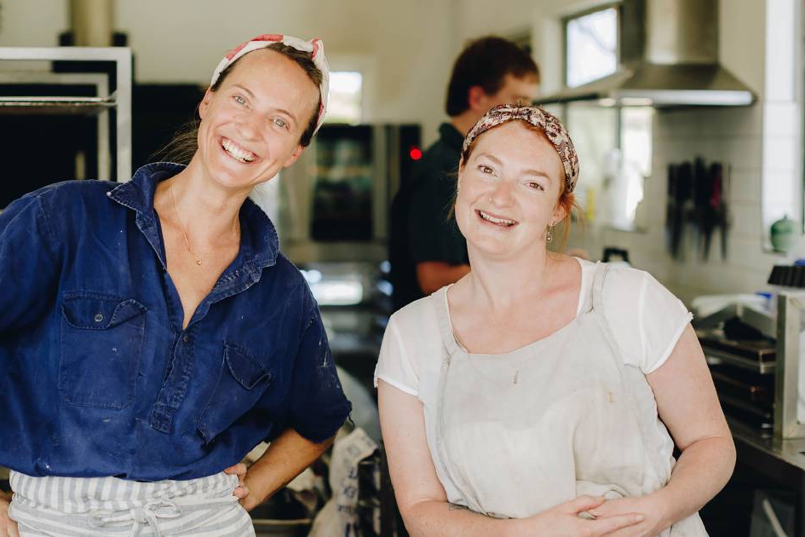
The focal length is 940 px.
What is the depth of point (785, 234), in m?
3.451
